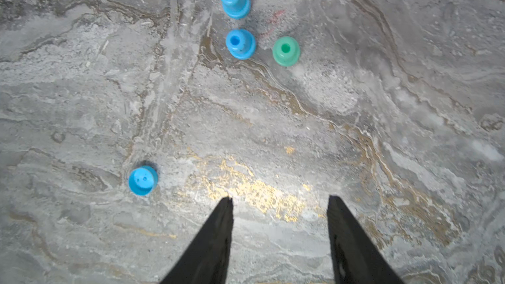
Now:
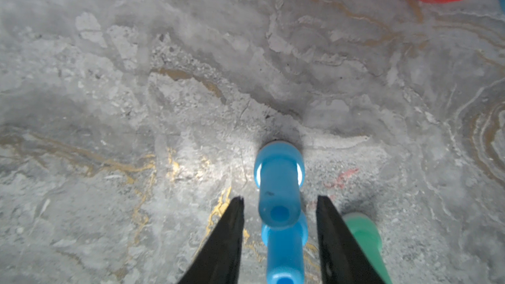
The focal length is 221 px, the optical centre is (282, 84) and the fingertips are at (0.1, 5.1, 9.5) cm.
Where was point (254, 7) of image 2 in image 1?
out of view
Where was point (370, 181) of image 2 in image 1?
[292, 17]
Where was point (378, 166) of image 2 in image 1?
[295, 7]
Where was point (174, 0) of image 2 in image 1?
out of view
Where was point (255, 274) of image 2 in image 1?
[227, 91]
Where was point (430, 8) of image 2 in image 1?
out of view
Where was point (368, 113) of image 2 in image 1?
out of view
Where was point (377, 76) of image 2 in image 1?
out of view
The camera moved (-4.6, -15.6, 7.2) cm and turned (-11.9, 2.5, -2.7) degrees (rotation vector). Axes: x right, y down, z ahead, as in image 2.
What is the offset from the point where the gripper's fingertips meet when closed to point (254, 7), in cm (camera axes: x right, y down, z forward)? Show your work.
Match in image 1: out of view, so can't triangulate
Depth by eye ~ 10.4 cm
Right of the camera ~ -1.3 cm
Down from the camera ~ -3.4 cm
Offset = (right, down, depth) - fingertips = (-1.3, -3.4, 10.4) - (0.1, 5.1, 9.5) = (-1.4, -8.5, 0.9) cm
Would the fingertips close on that exact spot? no
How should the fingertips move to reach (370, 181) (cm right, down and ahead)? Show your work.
Match in image 1: (292, 17)
Lens distortion: small
Corrected for the turn = (292, 17) rotated by (11.9, -2.5, 2.7) degrees = (287, -37)
Disparity in y = -37 - 181 = -218 px
Pixels from centre = -37 - 84 = -121 px
Depth = (focal length * move down - pixels from centre * move ahead) / disparity = (221 * (-15.6) - (-121) * 7.2) / (-218) = (-3447.6 - (-871.2)) / (-218) = -2576.4 / (-218) = 11.8 cm
Right of the camera ~ 4.7 cm
Down from the camera ~ 4.8 cm
Offset = (right, down, depth) - fingertips = (4.7, 4.8, 11.8) - (0.1, 5.1, 9.5) = (4.6, -0.3, 2.3) cm
Would the fingertips close on that exact spot? no
